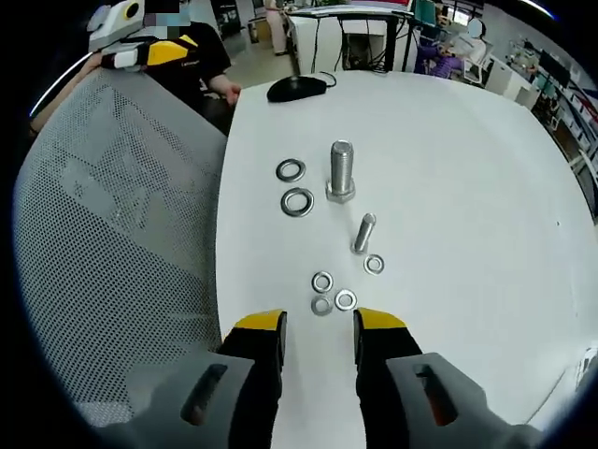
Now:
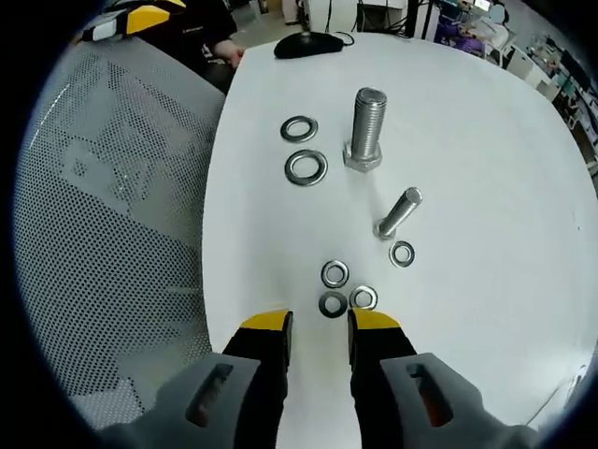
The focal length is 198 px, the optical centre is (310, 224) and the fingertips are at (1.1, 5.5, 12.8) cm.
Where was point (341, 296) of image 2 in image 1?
[328, 298]
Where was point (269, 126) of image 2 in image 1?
[266, 168]
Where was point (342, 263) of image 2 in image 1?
[327, 273]
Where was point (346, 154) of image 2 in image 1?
[327, 190]
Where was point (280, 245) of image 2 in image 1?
[279, 263]
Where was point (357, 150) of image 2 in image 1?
[335, 187]
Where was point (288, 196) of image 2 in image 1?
[284, 226]
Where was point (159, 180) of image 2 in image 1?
[158, 210]
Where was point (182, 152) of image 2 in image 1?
[183, 185]
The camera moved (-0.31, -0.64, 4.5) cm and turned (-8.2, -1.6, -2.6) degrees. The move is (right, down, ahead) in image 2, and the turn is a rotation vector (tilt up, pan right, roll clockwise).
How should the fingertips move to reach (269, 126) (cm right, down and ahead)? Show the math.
Same point in image 1: (266, 168)
Lens distortion: small
Corrected for the turn = (266, 168) rotated by (8.2, 1.6, 2.6) degrees = (273, 134)
Parallax in y = 134 - 126 = 8 px, too small to triangulate
Estimated depth ≈ 18.0 cm
Right of the camera ≈ -4.2 cm
Down from the camera ≈ -9.9 cm
From the fingertips = (right, down, depth) - fingertips = (-4.2, -9.9, 18.0) - (1.1, 5.5, 12.8) = (-5.3, -15.4, 5.2) cm
Between the fingers? no
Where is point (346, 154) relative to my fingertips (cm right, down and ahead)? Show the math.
Same point in image 1: (327, 190)
Lens distortion: too large to triangulate
Estimated depth ≈ 15.1 cm
Right of the camera ≈ 2.9 cm
Down from the camera ≈ -5.6 cm
From the fingertips = (right, down, depth) - fingertips = (2.9, -5.6, 15.1) - (1.1, 5.5, 12.8) = (1.8, -11.1, 2.3) cm
Between the fingers? no
